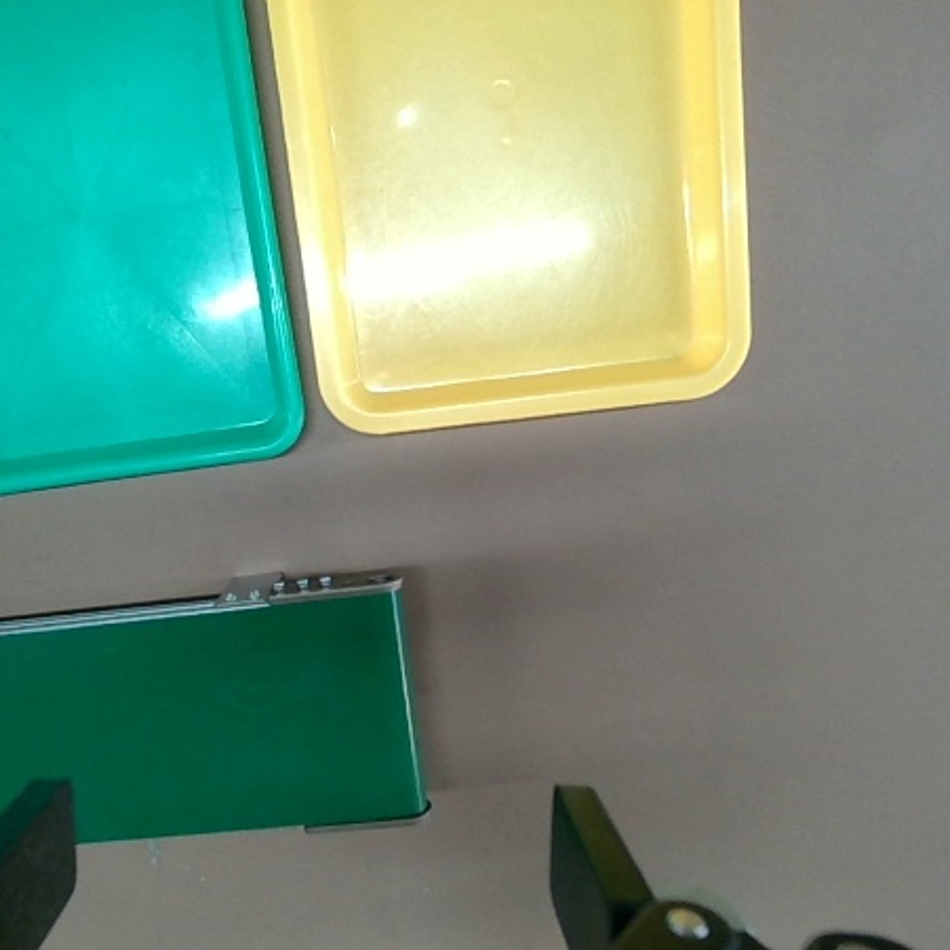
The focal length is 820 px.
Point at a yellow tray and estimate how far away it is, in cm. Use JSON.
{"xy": [521, 209], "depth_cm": 50.8}
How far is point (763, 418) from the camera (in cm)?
52.3
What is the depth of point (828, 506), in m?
0.53
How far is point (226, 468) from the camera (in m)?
0.55
